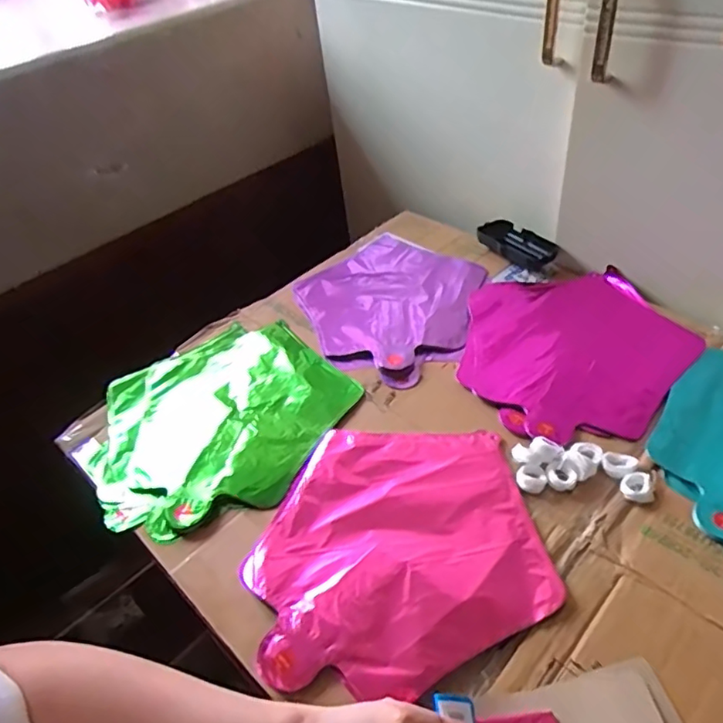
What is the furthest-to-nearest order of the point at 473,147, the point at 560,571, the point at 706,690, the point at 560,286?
1. the point at 473,147
2. the point at 560,286
3. the point at 560,571
4. the point at 706,690

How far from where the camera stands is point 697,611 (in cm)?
41.3

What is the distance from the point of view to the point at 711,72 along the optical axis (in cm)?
54.5

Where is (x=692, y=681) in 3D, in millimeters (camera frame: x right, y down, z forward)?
(221, 213, 381)

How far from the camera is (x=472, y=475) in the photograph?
0.511 m

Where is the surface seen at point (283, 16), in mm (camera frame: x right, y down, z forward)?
(-140, -614, 1019)

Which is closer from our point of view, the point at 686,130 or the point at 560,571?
the point at 560,571

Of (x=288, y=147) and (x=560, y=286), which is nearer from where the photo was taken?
(x=560, y=286)

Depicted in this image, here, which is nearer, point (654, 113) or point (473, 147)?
point (654, 113)

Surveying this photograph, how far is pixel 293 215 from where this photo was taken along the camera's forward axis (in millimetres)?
1066

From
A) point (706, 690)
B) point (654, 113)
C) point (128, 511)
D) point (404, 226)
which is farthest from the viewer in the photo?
point (404, 226)

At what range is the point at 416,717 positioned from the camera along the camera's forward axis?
33.1 cm

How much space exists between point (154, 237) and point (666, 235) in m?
0.754

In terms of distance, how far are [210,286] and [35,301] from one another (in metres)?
0.285

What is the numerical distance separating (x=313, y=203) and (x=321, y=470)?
673mm

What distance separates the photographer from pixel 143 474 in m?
0.564

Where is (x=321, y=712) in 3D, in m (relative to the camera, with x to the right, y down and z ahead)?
(-0.024, 0.214, 0.349)

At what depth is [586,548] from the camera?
456 mm

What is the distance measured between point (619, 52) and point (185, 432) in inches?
22.73

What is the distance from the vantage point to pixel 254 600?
17.93 inches

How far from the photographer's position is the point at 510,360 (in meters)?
0.608

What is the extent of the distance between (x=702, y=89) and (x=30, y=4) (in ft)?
4.184

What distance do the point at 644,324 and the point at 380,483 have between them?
14.11 inches
